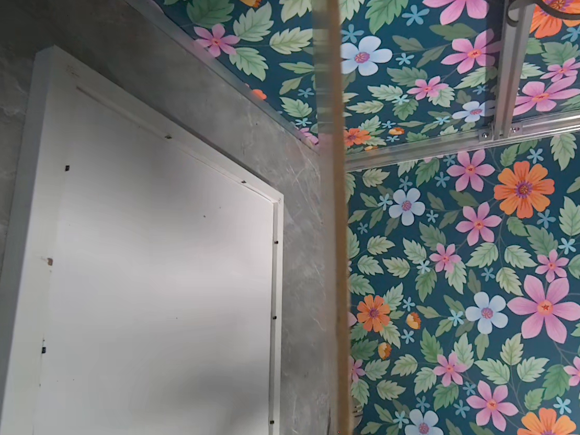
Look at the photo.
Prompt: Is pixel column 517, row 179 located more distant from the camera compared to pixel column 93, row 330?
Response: Yep

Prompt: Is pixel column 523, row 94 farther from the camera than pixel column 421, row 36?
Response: Yep

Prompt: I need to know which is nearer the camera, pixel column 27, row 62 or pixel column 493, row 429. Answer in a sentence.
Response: Of pixel column 27, row 62 and pixel column 493, row 429, the lower depth value goes to pixel column 27, row 62.

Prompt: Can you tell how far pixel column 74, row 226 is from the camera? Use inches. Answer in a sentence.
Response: Pixel column 74, row 226 has a depth from the camera of 12.4 inches.

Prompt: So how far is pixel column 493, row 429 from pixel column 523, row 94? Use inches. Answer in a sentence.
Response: The Euclidean distance from pixel column 493, row 429 to pixel column 523, row 94 measures 25.9 inches.

